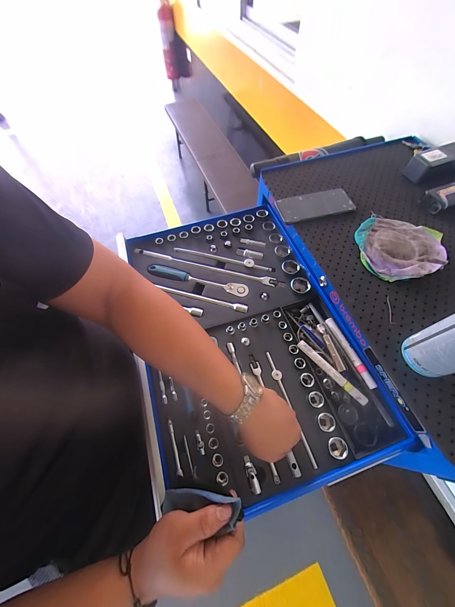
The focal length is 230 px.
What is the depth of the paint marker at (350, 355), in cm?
42.9
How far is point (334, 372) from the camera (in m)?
0.405
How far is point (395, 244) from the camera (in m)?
0.425
